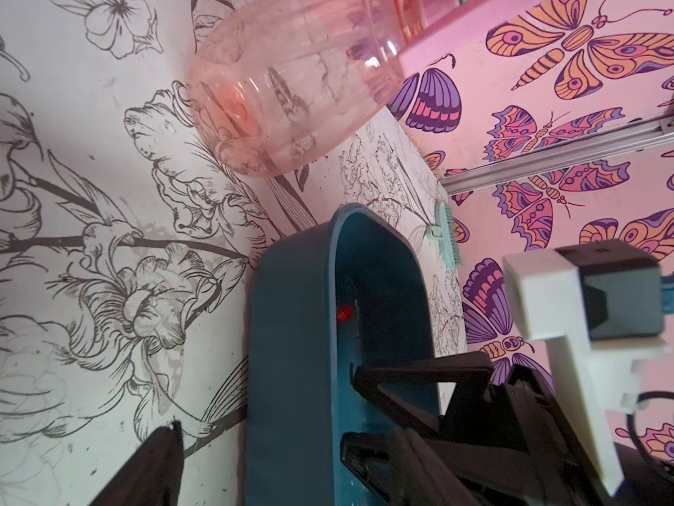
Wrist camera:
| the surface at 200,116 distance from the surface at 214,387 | 14 cm |
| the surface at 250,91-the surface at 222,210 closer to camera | the surface at 250,91 |
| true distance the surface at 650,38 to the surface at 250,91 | 61 cm |
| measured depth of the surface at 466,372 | 21 cm |
